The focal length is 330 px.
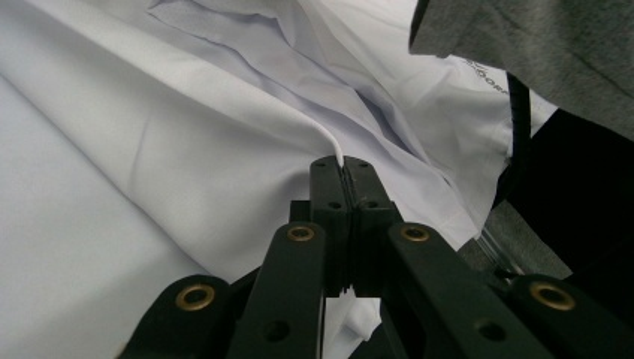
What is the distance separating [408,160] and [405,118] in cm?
4.1

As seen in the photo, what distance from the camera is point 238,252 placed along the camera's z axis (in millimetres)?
125

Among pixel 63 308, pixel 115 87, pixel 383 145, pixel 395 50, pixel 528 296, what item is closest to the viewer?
pixel 528 296

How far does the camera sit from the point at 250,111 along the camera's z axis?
141 mm

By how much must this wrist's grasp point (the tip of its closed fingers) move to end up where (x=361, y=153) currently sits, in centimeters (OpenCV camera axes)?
(1.5, -2.2, 7.0)

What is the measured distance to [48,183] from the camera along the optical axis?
11.7cm

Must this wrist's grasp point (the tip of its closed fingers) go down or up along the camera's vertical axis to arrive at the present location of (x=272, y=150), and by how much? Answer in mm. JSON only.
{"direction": "up", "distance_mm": 20}

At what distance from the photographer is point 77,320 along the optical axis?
101 mm

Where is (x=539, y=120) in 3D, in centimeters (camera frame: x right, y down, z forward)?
(20.0, -5.3, 28.9)

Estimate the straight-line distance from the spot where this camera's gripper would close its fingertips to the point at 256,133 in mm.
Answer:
54

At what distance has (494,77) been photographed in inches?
11.43

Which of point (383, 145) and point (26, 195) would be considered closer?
point (26, 195)

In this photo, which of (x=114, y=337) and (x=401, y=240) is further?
(x=114, y=337)

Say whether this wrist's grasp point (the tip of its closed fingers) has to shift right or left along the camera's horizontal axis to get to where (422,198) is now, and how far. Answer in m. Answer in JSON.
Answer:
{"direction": "right", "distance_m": 0.050}

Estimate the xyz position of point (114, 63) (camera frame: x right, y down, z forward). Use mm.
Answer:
(-83, -48, 133)

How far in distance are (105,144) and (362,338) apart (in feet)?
0.392

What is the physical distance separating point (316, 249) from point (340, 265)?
0.017m

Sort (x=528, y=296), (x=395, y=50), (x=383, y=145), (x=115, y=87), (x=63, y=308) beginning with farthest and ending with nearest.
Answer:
(x=395, y=50), (x=383, y=145), (x=115, y=87), (x=63, y=308), (x=528, y=296)

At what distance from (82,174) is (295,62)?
12.2 centimetres

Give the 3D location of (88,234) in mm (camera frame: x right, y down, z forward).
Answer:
(-82, 20, 115)

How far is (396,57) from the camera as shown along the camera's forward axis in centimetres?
24.0

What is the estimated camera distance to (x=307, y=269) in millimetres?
64

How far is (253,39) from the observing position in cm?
18.6

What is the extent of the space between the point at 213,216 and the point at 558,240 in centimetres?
127.8

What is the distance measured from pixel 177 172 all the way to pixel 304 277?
0.088 metres

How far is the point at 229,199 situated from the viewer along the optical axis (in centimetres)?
13.3
